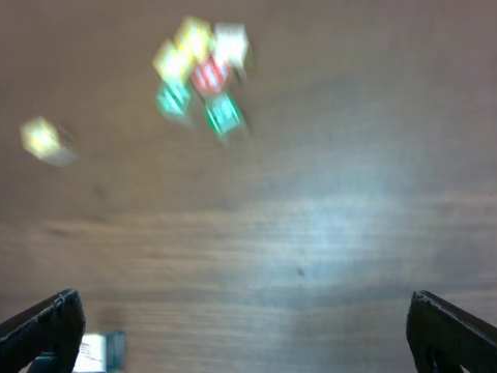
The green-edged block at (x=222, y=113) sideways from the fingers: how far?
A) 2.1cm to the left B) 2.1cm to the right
A
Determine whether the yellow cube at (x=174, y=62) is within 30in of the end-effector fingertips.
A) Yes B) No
A
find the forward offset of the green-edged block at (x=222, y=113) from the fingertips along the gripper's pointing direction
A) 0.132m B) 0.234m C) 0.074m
B
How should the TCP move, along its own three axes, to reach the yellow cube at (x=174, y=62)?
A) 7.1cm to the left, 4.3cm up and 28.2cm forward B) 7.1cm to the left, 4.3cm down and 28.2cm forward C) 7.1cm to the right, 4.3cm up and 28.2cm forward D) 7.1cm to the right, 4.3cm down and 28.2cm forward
A
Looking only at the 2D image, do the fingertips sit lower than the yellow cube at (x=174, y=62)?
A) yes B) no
A
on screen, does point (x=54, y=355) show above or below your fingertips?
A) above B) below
B
